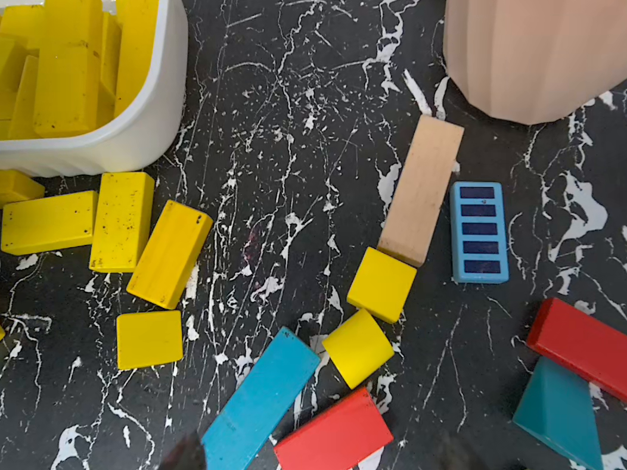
To make the short yellow block at pixel (183, 227) bump the small rounded yellow wooden block at pixel (358, 346) by a sideways shove, should the shove go rightward or leftward, as the camera sees it?
a) rightward
b) leftward
a
From the camera's view, the small rounded yellow wooden block at pixel (358, 346) is not on which side of the short yellow block at pixel (183, 227): left or right?
a) right
b) left
b
